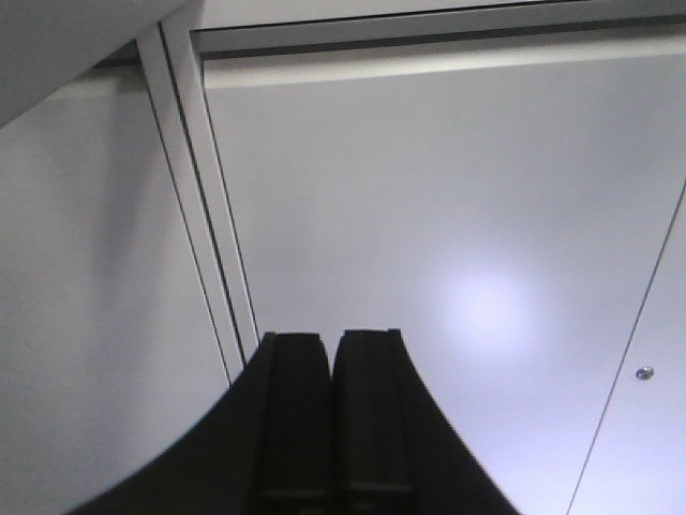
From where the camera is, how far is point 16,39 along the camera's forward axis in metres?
0.182

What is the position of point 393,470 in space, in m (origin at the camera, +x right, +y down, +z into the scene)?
(0.008, 0.031, 0.070)

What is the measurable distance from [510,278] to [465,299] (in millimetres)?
50

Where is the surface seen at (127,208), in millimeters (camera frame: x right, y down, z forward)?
(-190, -24, 496)

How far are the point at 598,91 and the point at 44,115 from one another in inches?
17.43

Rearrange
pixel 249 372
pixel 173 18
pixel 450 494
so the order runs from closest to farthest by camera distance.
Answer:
pixel 450 494 → pixel 249 372 → pixel 173 18

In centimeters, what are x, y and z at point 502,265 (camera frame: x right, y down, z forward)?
(16.8, 3.1, 51.9)

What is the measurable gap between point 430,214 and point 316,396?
16.00 inches

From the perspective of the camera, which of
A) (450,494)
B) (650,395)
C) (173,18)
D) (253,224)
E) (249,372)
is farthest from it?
(650,395)

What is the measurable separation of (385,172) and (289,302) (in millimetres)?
182

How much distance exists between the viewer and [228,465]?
0.226 ft

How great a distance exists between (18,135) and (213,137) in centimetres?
16.3

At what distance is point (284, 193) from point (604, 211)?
289mm

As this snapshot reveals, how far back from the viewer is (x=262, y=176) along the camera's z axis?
46.6 cm

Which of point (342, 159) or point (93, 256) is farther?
point (93, 256)

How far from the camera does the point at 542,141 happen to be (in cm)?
44.1

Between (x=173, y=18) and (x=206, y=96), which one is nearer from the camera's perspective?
(x=173, y=18)

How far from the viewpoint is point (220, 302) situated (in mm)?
558

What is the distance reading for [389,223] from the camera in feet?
1.601

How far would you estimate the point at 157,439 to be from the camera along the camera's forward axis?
2.330ft

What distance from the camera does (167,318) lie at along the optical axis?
1.888 feet

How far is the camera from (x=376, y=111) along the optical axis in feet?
1.403

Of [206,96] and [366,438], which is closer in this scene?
[366,438]
